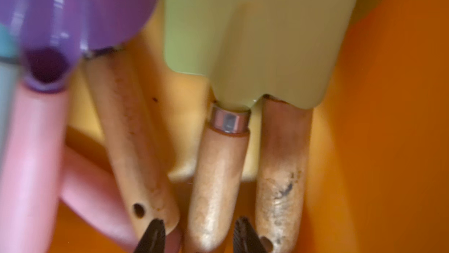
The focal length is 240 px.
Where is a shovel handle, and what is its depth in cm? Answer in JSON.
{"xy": [213, 182], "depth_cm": 11.3}
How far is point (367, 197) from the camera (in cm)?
8.6
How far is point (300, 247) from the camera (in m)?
0.126
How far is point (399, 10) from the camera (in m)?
0.076
